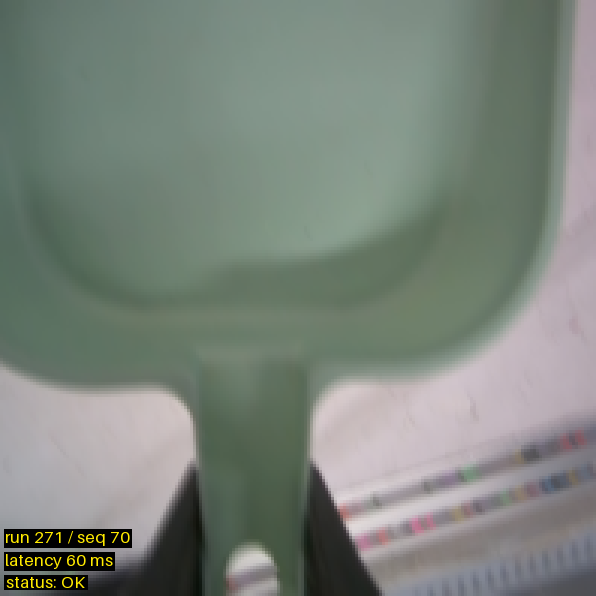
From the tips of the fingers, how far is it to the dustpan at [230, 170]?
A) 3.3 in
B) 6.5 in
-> A
